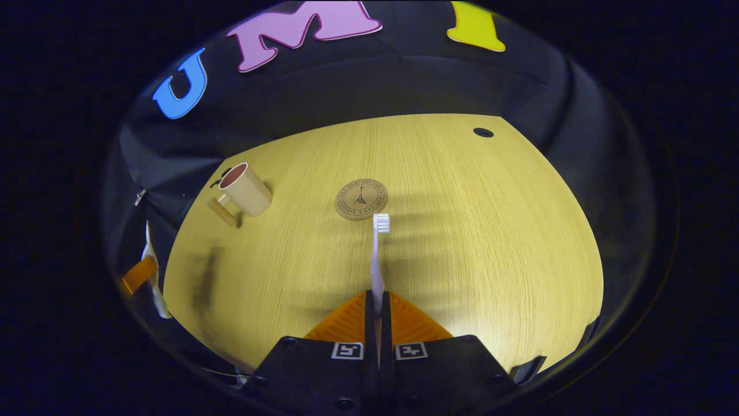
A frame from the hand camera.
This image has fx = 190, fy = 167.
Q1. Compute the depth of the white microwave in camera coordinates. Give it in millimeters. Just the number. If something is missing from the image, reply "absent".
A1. absent

Q2. Point to a round cork coaster, then give the depth in millimeters. If something is missing from the image, reply "absent".
A2. (361, 199), 309 millimetres

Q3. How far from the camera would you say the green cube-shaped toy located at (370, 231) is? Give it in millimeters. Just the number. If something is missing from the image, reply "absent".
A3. absent

Q4. What is the depth value of the beige cup? Give it in millimeters. Just the number. If something is missing from the image, reply "absent".
A4. 289

